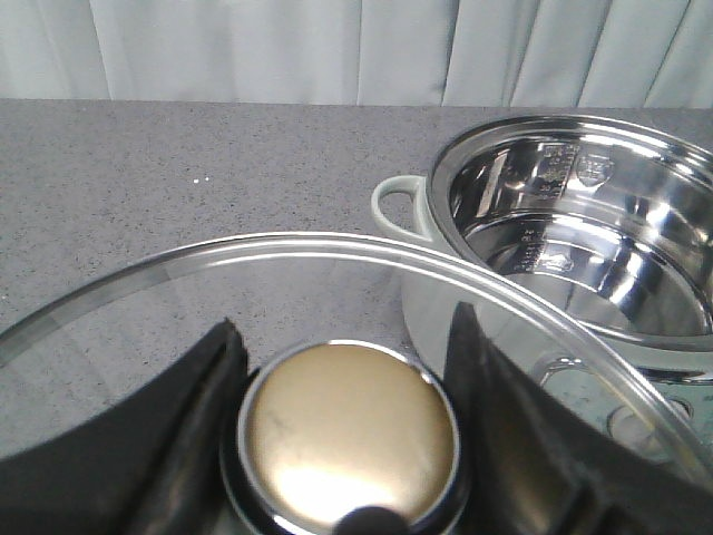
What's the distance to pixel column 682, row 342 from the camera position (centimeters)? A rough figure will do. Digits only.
26
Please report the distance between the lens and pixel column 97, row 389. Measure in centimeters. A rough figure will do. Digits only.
37
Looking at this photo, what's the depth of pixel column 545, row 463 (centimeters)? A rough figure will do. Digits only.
8
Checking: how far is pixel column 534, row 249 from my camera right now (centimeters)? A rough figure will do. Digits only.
47
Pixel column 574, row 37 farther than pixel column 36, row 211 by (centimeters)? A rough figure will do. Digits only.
15
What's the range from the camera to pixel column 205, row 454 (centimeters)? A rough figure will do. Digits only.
9
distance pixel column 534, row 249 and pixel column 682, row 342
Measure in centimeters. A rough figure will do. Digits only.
21
